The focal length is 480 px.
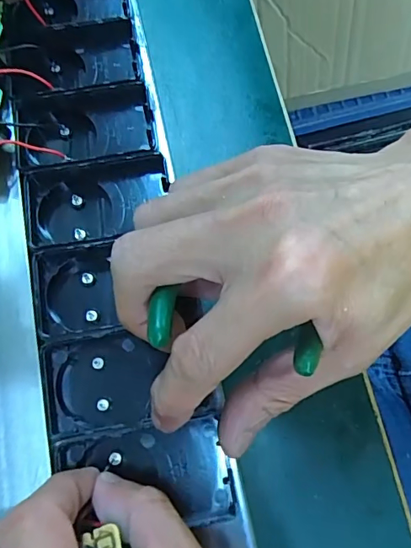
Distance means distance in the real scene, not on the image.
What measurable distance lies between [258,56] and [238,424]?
10.62 inches

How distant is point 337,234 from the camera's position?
0.156 metres

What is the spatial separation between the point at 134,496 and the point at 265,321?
0.282 feet

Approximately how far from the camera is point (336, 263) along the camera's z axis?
0.154 m

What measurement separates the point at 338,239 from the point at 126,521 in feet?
0.410

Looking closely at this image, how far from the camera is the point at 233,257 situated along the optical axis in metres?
0.170

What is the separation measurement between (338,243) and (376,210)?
25mm

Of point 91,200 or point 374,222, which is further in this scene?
point 91,200

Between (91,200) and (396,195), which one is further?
(91,200)

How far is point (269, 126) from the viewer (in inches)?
12.97

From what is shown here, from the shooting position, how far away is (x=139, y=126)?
0.256 meters

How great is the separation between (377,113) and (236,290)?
697 millimetres

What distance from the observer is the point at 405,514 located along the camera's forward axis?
0.266m

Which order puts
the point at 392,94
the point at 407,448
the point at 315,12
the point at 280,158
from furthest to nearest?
the point at 392,94 > the point at 315,12 > the point at 407,448 > the point at 280,158

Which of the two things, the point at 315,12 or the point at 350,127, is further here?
the point at 350,127

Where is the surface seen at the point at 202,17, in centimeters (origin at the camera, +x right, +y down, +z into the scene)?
(-0.2, -19.4, 35.3)

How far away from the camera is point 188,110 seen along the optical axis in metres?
0.333

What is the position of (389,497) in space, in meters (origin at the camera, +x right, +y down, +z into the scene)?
(0.102, 0.123, 0.268)

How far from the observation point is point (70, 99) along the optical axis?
0.255 meters

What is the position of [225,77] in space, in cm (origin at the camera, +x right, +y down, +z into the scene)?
(1.5, -14.3, 34.3)

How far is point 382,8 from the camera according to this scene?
20.34 inches

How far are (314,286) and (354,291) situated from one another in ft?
0.058

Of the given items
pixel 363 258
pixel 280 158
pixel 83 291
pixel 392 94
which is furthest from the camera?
pixel 392 94
